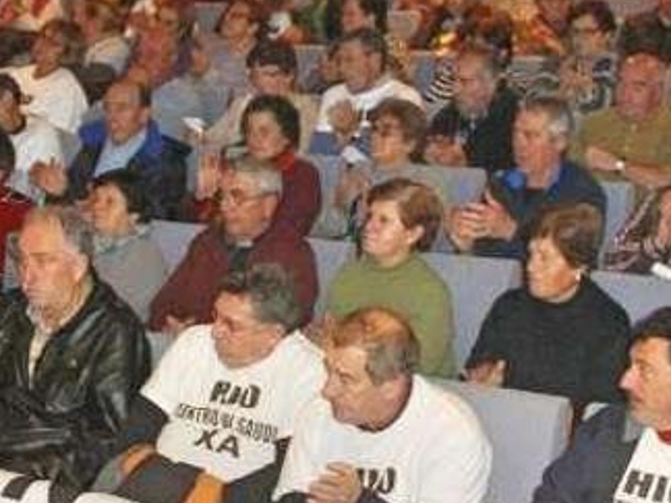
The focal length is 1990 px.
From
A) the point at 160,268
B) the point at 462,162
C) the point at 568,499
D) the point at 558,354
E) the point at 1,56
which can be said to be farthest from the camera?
the point at 1,56

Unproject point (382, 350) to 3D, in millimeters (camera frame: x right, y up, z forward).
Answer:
(97, -209, 4238)

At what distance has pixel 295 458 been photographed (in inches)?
175

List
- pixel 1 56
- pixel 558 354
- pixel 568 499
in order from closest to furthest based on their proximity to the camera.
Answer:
pixel 568 499 < pixel 558 354 < pixel 1 56

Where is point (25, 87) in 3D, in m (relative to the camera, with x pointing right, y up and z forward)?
(-1.38, 0.73, 8.80)

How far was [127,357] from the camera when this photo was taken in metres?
4.98

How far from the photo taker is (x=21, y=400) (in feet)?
16.3

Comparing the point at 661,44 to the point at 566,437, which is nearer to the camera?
the point at 566,437

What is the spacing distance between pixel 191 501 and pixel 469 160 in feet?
11.0

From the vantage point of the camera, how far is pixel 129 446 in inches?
190

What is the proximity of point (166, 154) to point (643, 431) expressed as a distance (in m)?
3.66

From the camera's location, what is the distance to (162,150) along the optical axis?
7542mm

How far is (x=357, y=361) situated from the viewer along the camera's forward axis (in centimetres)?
423

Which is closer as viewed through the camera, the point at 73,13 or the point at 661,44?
the point at 661,44

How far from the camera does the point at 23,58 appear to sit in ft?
31.6

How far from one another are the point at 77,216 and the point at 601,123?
284cm

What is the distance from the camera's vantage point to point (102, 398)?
494 cm

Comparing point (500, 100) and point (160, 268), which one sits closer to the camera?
point (160, 268)

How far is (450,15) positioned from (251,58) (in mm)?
2362

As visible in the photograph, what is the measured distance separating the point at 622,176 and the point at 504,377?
2055mm

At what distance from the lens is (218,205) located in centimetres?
650

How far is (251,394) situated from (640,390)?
1.02m

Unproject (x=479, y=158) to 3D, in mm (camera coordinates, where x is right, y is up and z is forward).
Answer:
(539, 352, 7625)
